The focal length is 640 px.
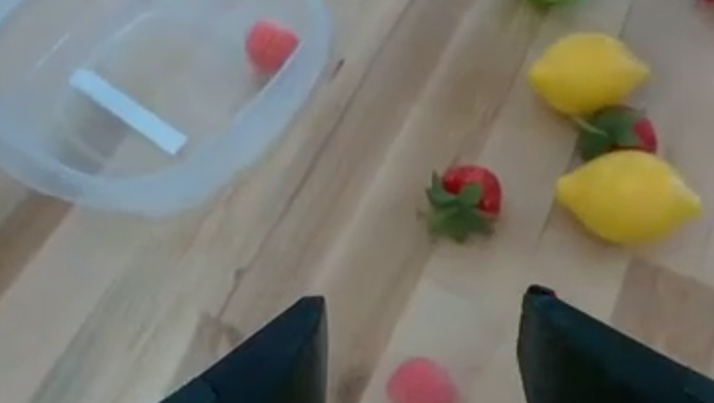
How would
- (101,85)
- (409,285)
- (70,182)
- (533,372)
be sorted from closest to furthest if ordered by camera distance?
(533,372) → (70,182) → (409,285) → (101,85)

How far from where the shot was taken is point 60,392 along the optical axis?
282 millimetres

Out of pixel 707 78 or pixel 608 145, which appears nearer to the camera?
pixel 608 145

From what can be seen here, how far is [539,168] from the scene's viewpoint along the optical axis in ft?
1.09

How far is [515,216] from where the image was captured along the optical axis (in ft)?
1.05

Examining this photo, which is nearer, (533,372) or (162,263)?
(533,372)

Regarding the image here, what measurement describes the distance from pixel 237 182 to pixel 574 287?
17.5cm

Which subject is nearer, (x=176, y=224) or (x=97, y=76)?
(x=176, y=224)

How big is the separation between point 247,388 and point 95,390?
244 mm

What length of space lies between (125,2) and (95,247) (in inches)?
6.36

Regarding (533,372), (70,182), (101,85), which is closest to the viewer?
(533,372)

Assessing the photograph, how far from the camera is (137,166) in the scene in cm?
33.3

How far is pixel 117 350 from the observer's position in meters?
0.29

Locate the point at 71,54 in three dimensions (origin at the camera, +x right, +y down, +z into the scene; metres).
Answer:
(-0.164, -0.085, 0.368)

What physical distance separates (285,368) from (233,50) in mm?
317

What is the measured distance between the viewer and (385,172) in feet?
1.09

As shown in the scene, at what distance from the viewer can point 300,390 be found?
81mm

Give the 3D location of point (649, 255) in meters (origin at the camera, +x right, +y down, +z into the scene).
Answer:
(0.142, 0.026, 0.308)

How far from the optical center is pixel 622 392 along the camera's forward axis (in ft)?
0.23

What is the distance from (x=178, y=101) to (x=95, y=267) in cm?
10.1

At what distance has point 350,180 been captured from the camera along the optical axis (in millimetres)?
331

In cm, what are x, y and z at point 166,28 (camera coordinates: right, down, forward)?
(-11.3, -10.2, 37.9)

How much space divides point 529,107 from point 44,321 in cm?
26.9
